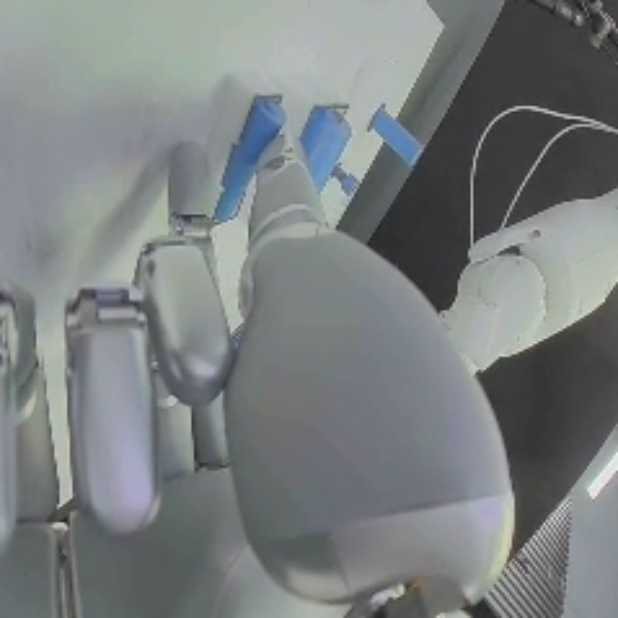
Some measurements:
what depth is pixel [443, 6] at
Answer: roughly 25.7 cm
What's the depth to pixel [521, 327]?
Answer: roughly 35.1 cm
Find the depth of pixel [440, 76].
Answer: roughly 40.1 cm
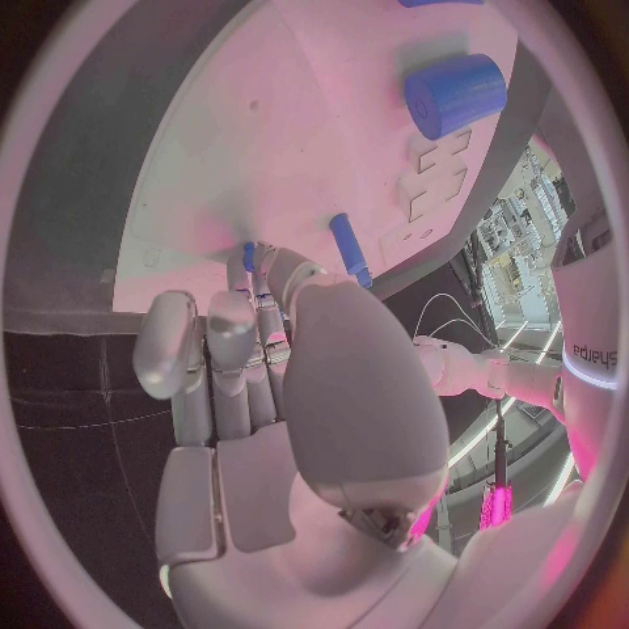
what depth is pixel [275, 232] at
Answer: roughly 14.1 cm
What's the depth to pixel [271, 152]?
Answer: roughly 8.2 cm
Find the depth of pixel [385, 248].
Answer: roughly 24.2 cm
